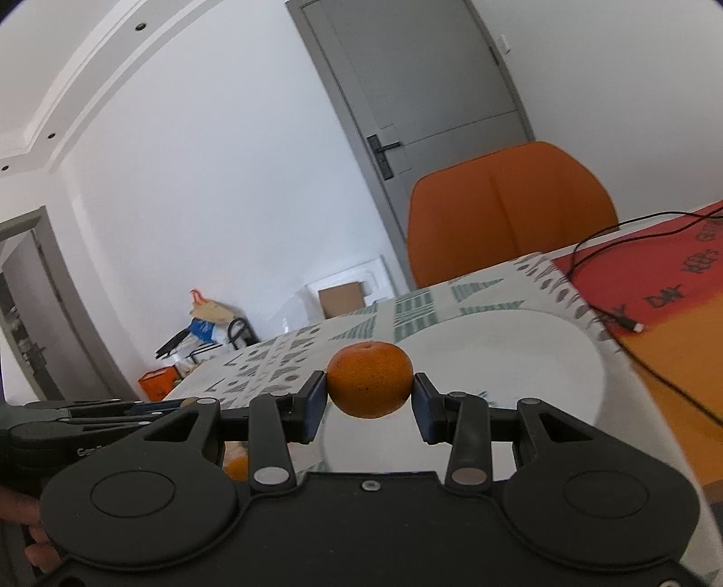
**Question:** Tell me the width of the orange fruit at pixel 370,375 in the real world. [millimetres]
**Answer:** 33 mm

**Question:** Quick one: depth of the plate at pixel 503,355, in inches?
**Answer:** 10.4 in

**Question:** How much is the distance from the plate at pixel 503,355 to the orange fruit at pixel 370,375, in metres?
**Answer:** 0.182 m

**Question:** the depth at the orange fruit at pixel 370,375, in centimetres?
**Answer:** 12.1 cm

